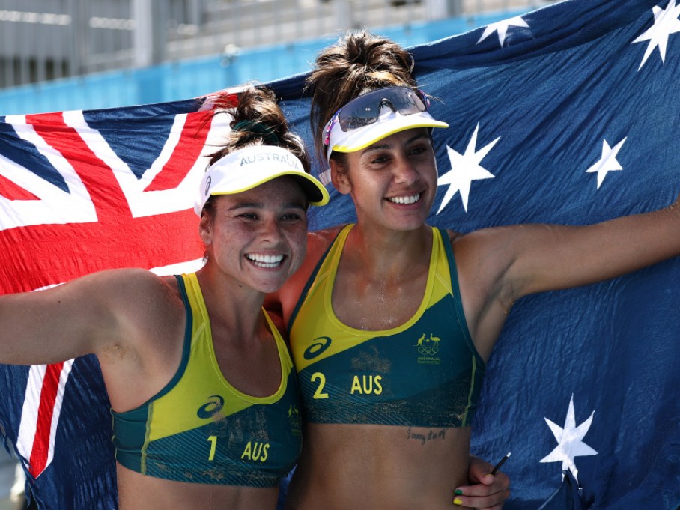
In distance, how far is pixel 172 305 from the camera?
2652mm

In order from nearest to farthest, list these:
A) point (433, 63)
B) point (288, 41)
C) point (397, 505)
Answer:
point (397, 505) < point (433, 63) < point (288, 41)

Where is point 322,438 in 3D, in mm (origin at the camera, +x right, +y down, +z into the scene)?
(-46, 476, 2895)

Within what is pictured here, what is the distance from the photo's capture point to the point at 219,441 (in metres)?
2.63

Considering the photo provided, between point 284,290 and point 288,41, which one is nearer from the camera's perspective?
point 284,290

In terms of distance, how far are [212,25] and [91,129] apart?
10.6 feet

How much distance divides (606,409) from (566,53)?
108cm

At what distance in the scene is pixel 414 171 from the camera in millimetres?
2856

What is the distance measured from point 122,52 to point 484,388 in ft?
14.5

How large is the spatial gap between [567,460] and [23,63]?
16.3ft

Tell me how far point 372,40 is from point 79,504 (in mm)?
1547

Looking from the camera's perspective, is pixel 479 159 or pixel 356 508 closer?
pixel 356 508

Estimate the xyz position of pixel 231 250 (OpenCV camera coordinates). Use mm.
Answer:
(-263, -11, 2705)

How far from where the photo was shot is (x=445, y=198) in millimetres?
3561

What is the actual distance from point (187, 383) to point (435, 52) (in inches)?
54.6

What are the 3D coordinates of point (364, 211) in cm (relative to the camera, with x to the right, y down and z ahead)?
(6, -12, 296)

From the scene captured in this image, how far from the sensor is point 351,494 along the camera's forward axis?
2.88 metres

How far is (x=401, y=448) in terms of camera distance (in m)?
2.87

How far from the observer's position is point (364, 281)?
2979 mm

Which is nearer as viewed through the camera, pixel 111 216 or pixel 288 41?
pixel 111 216

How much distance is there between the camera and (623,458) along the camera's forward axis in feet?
11.0

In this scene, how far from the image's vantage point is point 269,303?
10.2 feet

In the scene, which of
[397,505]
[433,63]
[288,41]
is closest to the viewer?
[397,505]
